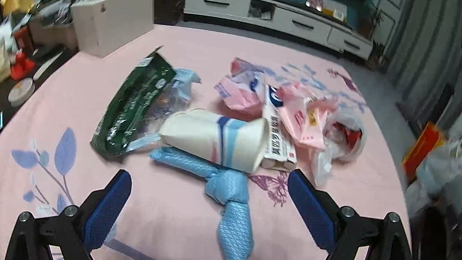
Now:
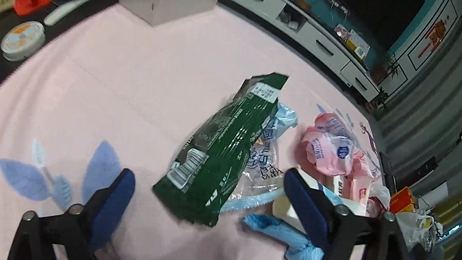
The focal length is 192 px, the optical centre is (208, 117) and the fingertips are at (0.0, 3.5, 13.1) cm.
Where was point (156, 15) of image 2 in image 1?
[102, 50]
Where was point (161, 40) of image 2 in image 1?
[108, 64]
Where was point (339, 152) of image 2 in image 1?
[252, 86]
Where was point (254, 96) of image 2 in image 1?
[139, 67]
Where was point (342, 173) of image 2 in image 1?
[256, 103]
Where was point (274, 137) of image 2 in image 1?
[178, 94]
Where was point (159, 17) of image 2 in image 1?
[105, 50]
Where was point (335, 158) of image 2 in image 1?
[248, 93]
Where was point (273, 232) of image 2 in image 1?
[170, 159]
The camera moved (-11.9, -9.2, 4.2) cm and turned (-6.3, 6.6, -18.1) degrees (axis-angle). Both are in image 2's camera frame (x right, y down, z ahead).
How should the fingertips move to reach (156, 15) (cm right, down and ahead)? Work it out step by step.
Match in image 1: (102, 50)
Lens distortion: too large to triangulate
Depth ≈ 24.5 cm
Right of the camera ≈ -7.6 cm
Down from the camera ≈ -14.9 cm
Offset = (right, down, depth) - fingertips = (-7.6, -14.9, 24.5) - (0.0, 3.5, 13.1) = (-7.6, -18.4, 11.4) cm
If I closed now, would that point be between the fingertips? no
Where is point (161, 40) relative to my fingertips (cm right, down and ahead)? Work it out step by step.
Match in image 1: (108, 64)
Lens distortion: too large to triangulate
Depth ≈ 24.7 cm
Right of the camera ≈ -6.5 cm
Down from the camera ≈ -10.7 cm
Offset = (right, down, depth) - fingertips = (-6.5, -10.7, 24.7) - (0.0, 3.5, 13.1) = (-6.5, -14.2, 11.6) cm
If I closed now, would that point be between the fingertips? no
